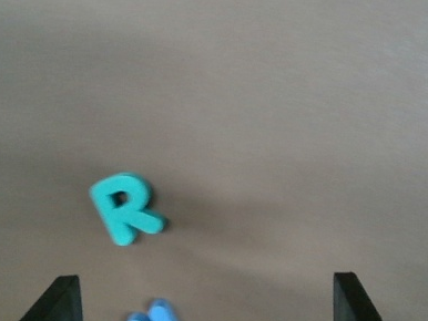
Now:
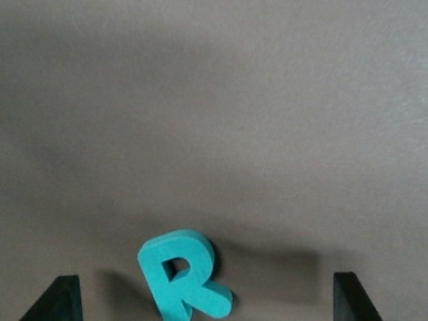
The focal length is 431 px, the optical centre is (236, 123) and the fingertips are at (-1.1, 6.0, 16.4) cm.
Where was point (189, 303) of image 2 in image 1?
[129, 224]
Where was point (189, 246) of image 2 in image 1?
[130, 183]
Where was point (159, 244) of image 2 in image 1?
[107, 182]
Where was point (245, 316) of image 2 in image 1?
[176, 234]
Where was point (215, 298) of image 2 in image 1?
[150, 220]
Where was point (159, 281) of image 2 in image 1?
[106, 208]
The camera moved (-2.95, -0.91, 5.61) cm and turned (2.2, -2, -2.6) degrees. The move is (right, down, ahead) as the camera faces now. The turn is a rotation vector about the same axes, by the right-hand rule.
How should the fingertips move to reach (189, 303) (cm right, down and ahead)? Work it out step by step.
In image 1: (129, 224)
Lens distortion: small
With the camera's turn undone = (129, 224) rotated by (-2.2, 2, 2.6) degrees = (139, 236)
Shift in y = 236 − 303 = -67 px
Pixels from centre = 236 − 123 = 113 px
Depth = (focal length × move down − pixels from centre × move ahead) / shift = (431 × (-0.91) − 113 × 5.61) / (-67) = (-392.21 − 633.93) / (-67) = -1026.14 / (-67) = 15.3 cm
Right of the camera = (x − centre x) × depth / focal length = (189 − 236) × 15.3 / 431 = -1.7 cm
Down from the camera = (y − centre y) × depth / focal length = (303 − 123) × 15.3 / 431 = 6.4 cm
From the fingertips = (right, down, depth) − fingertips = (-1.7, 6.4, 15.3) − (-1.1, 6.0, 16.4) = (-0.6, 0.4, -1.1) cm
Between the fingers? yes
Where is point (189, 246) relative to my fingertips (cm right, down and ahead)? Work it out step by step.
In image 1: (130, 183)
Lens distortion: small
With the camera's turn undone = (130, 183) rotated by (-2.2, 2, 2.6) degrees = (142, 195)
Shift in y = 195 − 246 = -51 px
Pixels from centre = 195 − 123 = 72 px
Depth = (focal length × move down − pixels from centre × move ahead) / shift = (431 × (-0.91) − 72 × 5.61) / (-51) = (-392.21 − 403.92) / (-51) = -796.13 / (-51) = 15.6 cm
Right of the camera = (x − centre x) × depth / focal length = (189 − 236) × 15.6 / 431 = -1.7 cm
Down from the camera = (y − centre y) × depth / focal length = (246 − 123) × 15.6 / 431 = 4.5 cm
From the fingertips = (right, down, depth) − fingertips = (-1.7, 4.5, 15.6) − (-1.1, 6.0, 16.4) = (-0.6, -1.5, -0.8) cm
Between the fingers? maybe
